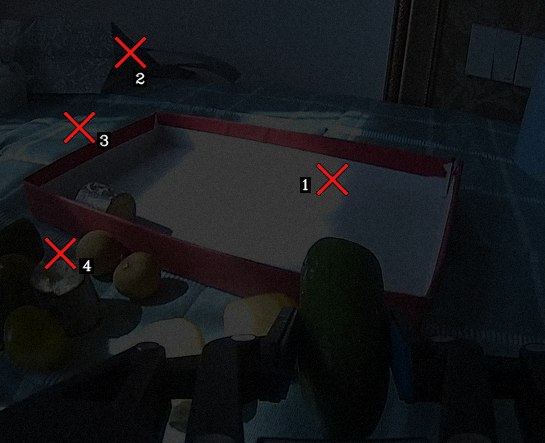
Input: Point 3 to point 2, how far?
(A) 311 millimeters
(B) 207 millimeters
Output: B
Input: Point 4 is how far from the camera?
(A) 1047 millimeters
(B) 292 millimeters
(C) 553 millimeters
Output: B
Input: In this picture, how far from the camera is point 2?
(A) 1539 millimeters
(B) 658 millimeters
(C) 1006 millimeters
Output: B
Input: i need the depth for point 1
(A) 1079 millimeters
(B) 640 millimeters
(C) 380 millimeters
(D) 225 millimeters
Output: C
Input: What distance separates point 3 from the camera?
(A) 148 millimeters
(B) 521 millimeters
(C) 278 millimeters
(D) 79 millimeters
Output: B
